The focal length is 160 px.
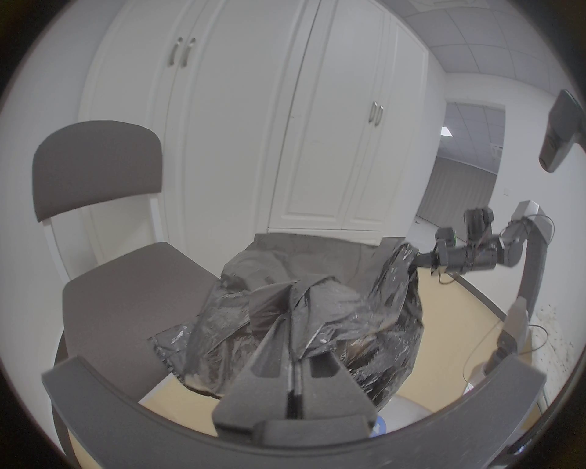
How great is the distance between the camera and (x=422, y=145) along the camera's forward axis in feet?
5.001

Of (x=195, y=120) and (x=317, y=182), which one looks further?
(x=317, y=182)

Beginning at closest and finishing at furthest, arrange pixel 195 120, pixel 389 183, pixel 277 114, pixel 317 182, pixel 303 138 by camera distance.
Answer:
pixel 195 120
pixel 277 114
pixel 303 138
pixel 317 182
pixel 389 183

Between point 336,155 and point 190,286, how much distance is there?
2.249 feet

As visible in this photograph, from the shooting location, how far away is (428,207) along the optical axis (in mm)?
4465

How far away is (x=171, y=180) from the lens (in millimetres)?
432

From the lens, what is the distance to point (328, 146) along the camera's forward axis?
1.904ft

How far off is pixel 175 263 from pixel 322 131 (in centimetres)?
66.7

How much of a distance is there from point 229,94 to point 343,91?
0.434 m

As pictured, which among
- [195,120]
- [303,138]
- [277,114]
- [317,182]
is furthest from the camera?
[317,182]

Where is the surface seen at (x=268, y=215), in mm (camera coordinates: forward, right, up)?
(635, -99, 77)

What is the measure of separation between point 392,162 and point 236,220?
0.860m

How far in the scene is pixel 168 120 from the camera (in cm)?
34.0

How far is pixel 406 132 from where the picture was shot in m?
0.670

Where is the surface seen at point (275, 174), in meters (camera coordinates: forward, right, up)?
(0.562, -0.065, 0.223)

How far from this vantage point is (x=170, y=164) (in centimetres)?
40.7

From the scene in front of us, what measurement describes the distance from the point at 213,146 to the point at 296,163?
303mm

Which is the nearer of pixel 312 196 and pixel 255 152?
pixel 255 152

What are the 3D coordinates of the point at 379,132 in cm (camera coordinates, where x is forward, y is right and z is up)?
(62.3, 41.8, 49.3)

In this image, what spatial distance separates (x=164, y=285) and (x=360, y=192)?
2.821 ft

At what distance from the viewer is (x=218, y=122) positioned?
0.407 metres

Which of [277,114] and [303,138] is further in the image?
[303,138]

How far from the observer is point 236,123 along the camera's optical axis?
42.9cm
